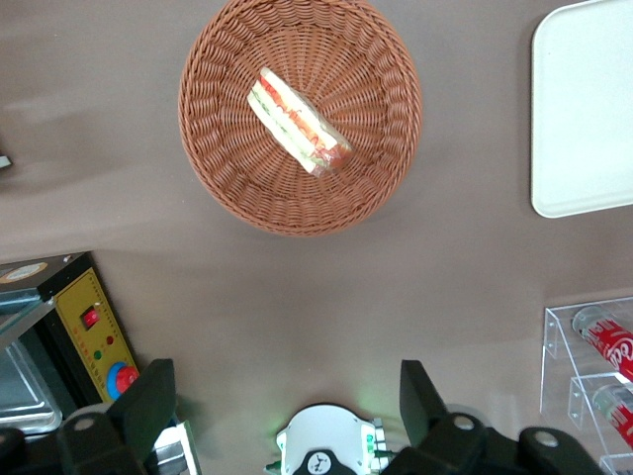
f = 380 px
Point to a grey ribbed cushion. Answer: I don't see a grey ribbed cushion.
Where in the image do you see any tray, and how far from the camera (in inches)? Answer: <578, 109>, 19.6 in
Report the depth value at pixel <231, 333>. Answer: About 25.9 in from the camera.
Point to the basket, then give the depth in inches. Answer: <227, 168>, 20.6 in
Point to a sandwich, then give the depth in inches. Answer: <297, 123>, 16.6 in
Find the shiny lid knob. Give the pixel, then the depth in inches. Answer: I don't see any shiny lid knob in this image.
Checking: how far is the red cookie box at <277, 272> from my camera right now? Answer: The camera can't see the red cookie box from here.
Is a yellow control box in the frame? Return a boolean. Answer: true
